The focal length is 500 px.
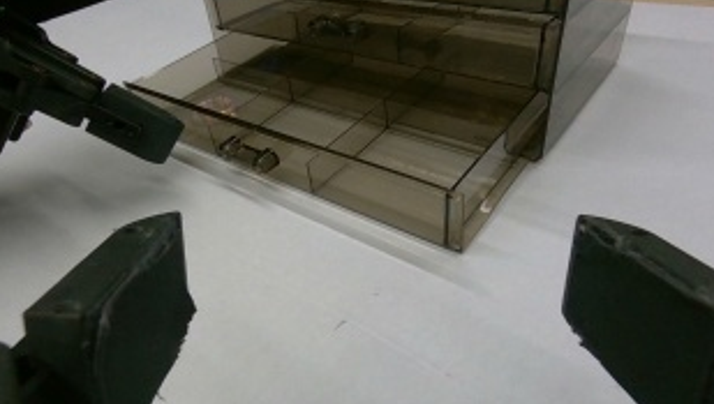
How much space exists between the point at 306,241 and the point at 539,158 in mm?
122

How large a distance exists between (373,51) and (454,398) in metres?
0.185

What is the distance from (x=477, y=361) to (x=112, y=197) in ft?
0.666

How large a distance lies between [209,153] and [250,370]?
0.154 m

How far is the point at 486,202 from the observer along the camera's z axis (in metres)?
0.223

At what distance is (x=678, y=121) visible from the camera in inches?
10.93

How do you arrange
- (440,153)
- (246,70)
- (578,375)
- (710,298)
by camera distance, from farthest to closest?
1. (246,70)
2. (440,153)
3. (578,375)
4. (710,298)

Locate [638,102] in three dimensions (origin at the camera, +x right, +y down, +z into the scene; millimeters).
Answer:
(162, -57, 297)

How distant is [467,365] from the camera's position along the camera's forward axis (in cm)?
16.7

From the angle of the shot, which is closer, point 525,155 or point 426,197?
point 426,197

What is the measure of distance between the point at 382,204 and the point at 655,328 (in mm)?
151

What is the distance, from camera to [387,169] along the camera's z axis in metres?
0.208

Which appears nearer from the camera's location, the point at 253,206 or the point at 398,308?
the point at 398,308

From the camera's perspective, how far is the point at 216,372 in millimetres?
171

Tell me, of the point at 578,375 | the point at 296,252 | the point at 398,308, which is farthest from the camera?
the point at 296,252

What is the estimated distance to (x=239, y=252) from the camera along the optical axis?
220 mm

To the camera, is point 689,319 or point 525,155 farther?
point 525,155

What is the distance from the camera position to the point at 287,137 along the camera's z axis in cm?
23.6

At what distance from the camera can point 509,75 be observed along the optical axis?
23.6cm

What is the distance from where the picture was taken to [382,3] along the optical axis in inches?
10.02

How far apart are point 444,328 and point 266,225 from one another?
9.8 cm

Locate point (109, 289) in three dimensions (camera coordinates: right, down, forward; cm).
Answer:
(-3.2, 1.1, 6.4)

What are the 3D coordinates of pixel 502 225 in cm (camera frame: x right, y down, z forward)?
(6.3, 1.0, 22.2)
